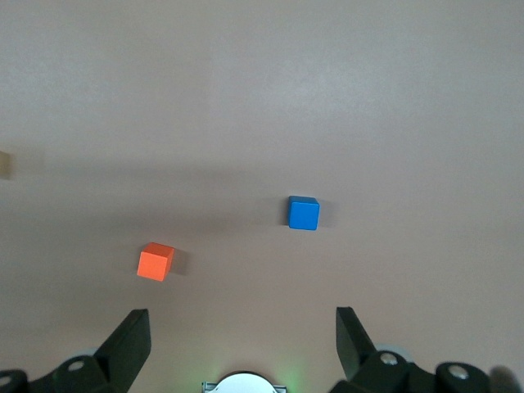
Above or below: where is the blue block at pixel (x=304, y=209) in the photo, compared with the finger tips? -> Above
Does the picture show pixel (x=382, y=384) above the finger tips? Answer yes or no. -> No
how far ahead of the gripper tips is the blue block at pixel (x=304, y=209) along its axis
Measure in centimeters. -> 39.0
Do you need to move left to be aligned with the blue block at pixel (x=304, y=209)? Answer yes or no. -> No
